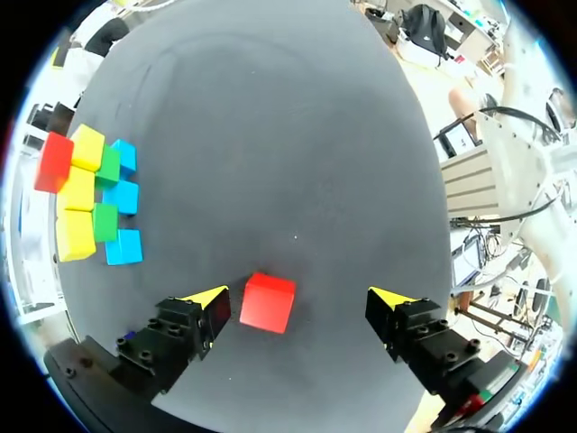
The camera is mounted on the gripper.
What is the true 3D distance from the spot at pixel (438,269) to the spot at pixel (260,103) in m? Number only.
0.227
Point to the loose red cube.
(268,304)
